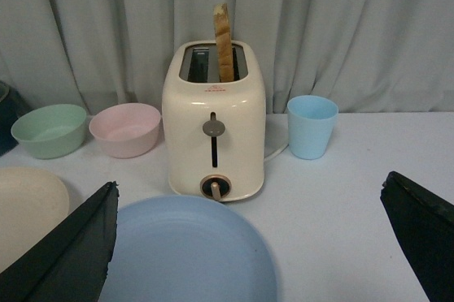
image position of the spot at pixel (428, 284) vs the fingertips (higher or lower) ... lower
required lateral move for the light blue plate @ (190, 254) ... left
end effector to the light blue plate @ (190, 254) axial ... 6.2 in
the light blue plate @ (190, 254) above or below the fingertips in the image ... below
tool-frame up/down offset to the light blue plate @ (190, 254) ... down: 9.9 in
